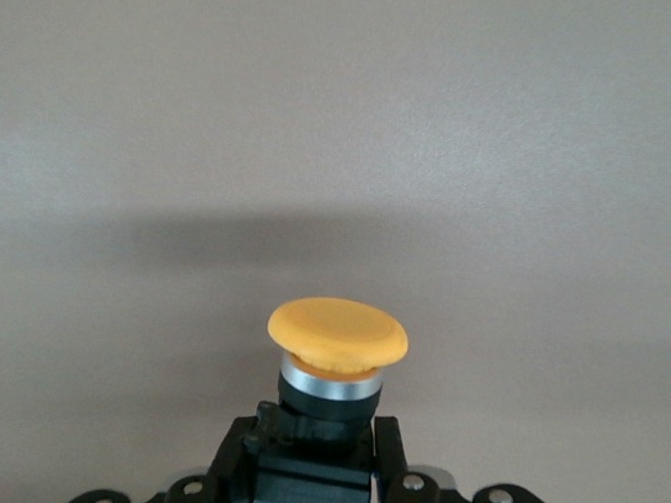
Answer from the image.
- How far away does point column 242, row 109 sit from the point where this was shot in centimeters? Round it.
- ~26 centimeters
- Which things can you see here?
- A yellow-orange mushroom-shaped button-like object, black gripper parts, and a plain grey surface.
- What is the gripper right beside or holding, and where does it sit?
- A black cylindrical part with a silver ring and a rounded yellow-orange top sits between the black gripper's fingers.
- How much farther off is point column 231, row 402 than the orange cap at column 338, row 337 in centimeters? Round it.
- ~14 centimeters
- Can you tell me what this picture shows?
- A black gripper is at the bottom of the view with a yellow-orange, mushroom-topped object between its fingers, against a plain greyish surface.
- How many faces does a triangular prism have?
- A triangular prism has five faces.
